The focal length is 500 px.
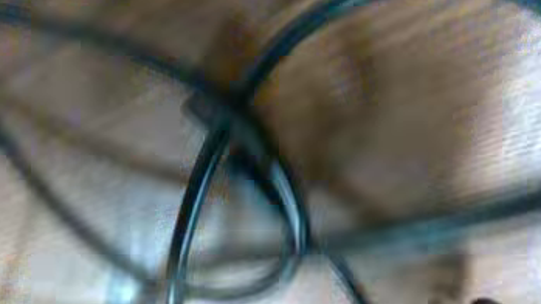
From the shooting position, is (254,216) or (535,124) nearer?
(535,124)

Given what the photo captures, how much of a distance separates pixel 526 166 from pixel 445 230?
0.019 m

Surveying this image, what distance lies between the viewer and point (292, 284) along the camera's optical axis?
114 mm

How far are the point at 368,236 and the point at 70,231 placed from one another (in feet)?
0.235

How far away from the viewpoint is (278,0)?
0.282 feet

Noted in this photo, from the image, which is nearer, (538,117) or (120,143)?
(538,117)

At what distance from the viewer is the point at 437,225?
0.325 ft

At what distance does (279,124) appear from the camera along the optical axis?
96 mm

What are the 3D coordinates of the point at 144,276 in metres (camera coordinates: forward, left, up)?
(0.123, 0.031, -0.031)

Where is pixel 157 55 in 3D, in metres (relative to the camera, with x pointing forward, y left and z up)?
(0.095, 0.022, 0.019)

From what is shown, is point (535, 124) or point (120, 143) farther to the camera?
point (120, 143)

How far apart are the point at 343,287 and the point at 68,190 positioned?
0.067 metres

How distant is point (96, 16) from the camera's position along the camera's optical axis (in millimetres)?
94

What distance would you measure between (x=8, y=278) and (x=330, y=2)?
0.115 m

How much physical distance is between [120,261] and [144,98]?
0.150ft

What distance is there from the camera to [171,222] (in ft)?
0.372

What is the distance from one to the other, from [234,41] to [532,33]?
4.8 cm

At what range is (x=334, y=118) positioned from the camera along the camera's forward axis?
93mm

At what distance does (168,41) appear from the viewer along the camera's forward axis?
9.3 centimetres

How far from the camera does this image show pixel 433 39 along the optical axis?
0.084 metres

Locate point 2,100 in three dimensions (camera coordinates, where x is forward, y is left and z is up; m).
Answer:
(0.108, 0.061, 0.012)
